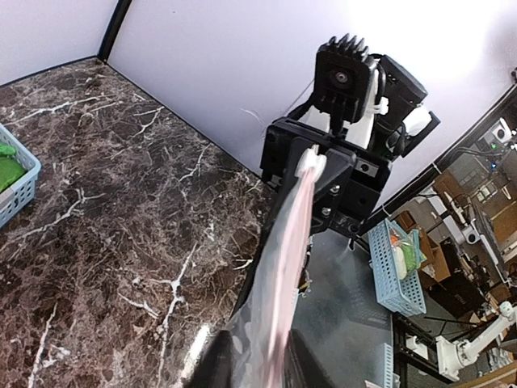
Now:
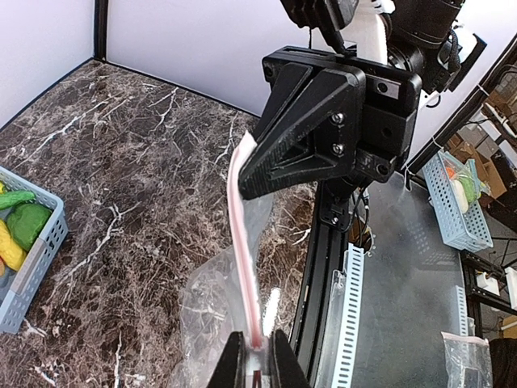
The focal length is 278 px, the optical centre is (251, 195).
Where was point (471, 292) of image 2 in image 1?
[399, 350]
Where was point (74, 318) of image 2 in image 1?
[16, 277]
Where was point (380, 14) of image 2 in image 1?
moved
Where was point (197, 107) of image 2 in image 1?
[176, 129]
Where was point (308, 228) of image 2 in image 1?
[251, 259]
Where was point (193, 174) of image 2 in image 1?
[158, 184]
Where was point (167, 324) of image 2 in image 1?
[103, 308]
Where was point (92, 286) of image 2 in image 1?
[41, 253]
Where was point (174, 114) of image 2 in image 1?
[154, 128]
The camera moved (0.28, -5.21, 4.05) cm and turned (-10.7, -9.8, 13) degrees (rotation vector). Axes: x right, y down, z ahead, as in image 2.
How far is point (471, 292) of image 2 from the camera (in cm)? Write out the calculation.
In image 1: (399, 350)
Lens distortion: too large to triangulate
Estimated depth ≈ 54.1 cm
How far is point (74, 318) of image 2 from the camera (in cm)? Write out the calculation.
In image 1: (16, 277)
Lens distortion: too large to triangulate
Estimated depth ≈ 31.1 cm
